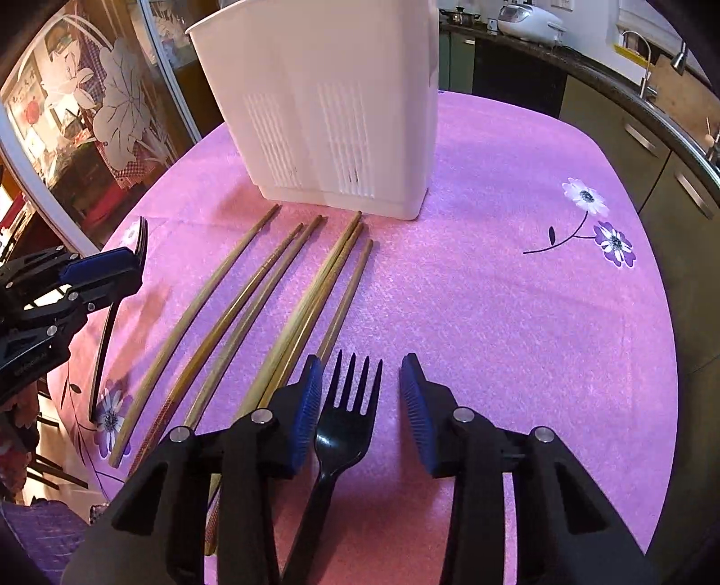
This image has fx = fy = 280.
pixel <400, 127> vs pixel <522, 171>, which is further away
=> Pixel <522, 171>.
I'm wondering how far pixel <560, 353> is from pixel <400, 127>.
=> 5.8 in.
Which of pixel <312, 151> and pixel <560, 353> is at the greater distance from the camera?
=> Pixel <312, 151>.
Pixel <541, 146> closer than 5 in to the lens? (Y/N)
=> N.
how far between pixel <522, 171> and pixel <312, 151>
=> 7.4 in.
